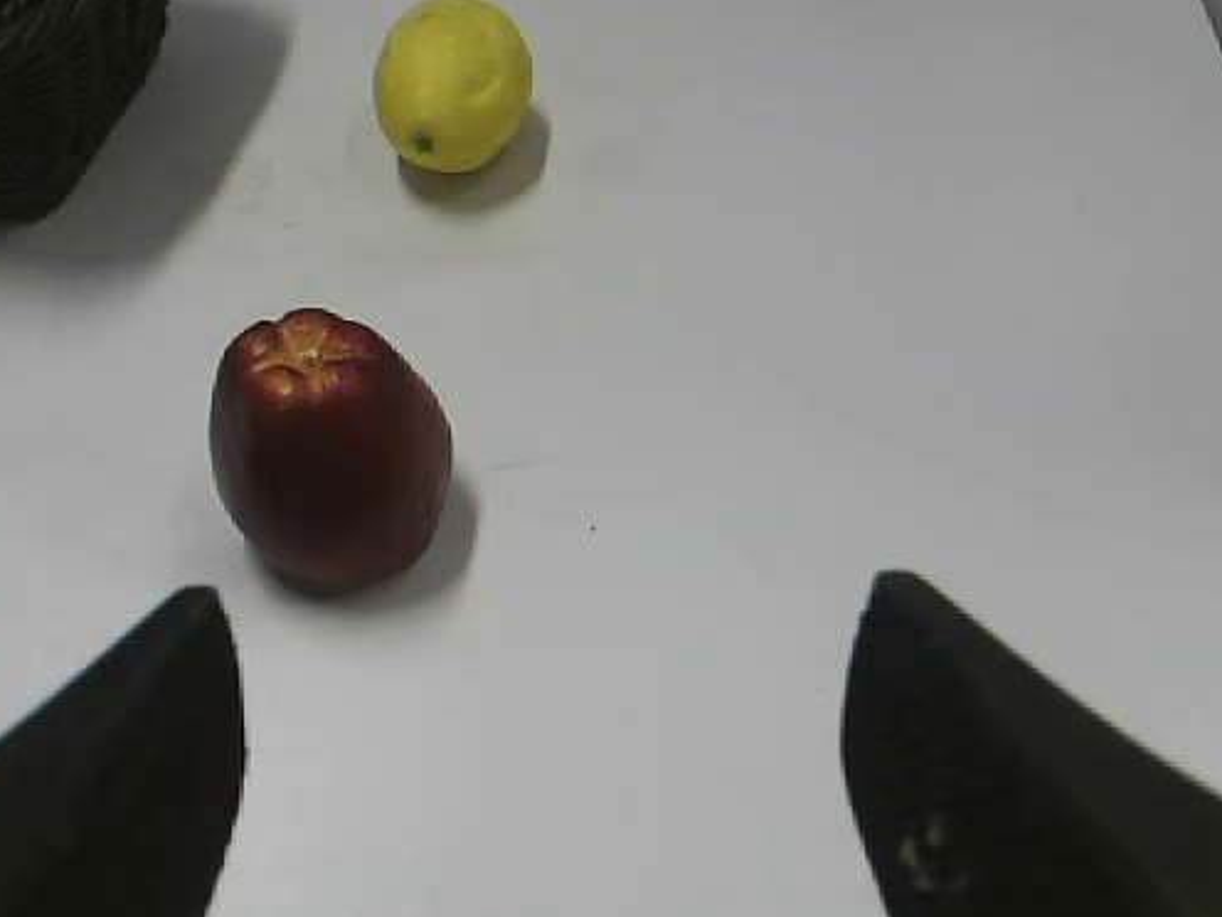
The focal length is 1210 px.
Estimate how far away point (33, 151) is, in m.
0.452
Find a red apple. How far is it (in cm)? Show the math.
Location: (326, 427)
Opposite edges: (226, 350), (425, 548)
Size in the image = sqrt((425 - 226)^2 + (548 - 350)^2) = 281 px
Real size: about 8.4 cm
Distance = focal length * real size / size in the image = 1210 * 8.4 / 281 = 36.2 cm
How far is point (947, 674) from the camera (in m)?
0.096
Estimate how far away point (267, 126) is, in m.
0.533
